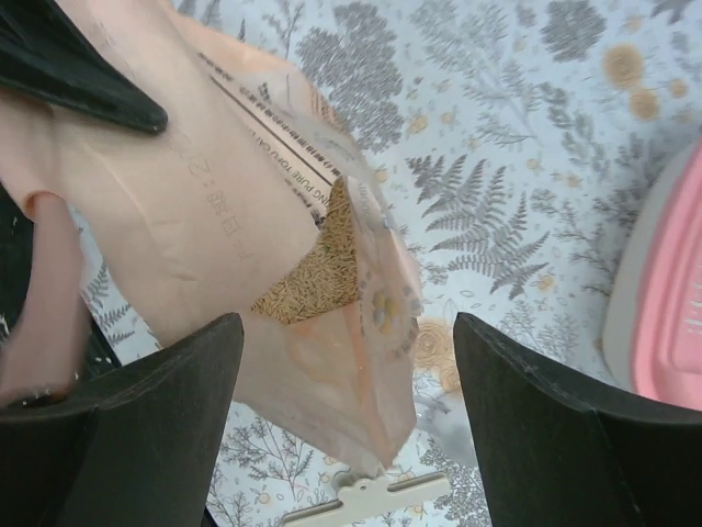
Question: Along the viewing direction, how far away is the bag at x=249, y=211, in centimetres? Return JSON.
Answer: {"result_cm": 15.7}

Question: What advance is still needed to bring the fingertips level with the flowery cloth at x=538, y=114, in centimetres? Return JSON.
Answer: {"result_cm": 27.6}

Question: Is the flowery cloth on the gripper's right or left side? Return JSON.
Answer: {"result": "right"}

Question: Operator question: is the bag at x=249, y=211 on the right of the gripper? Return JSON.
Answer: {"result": false}

